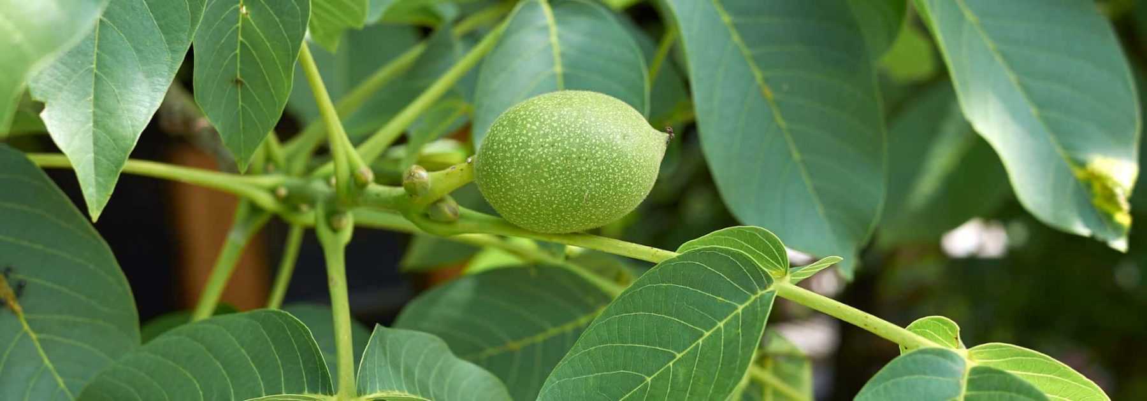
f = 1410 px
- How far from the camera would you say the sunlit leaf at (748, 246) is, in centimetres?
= 31.8
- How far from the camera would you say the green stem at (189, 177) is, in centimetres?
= 39.4
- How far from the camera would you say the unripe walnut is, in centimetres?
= 31.2
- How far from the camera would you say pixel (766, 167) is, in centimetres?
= 42.3
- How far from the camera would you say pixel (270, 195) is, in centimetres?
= 41.2
